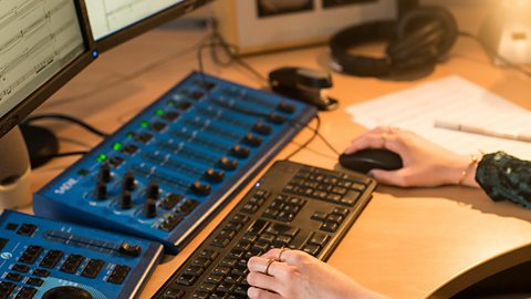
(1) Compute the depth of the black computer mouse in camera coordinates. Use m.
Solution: 1.83
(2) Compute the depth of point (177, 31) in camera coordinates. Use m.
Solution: 2.31
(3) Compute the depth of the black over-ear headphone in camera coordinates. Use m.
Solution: 2.08
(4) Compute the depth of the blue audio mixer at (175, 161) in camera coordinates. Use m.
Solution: 1.86
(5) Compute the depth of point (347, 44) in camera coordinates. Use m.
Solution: 2.22
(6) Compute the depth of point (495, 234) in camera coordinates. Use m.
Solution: 1.71
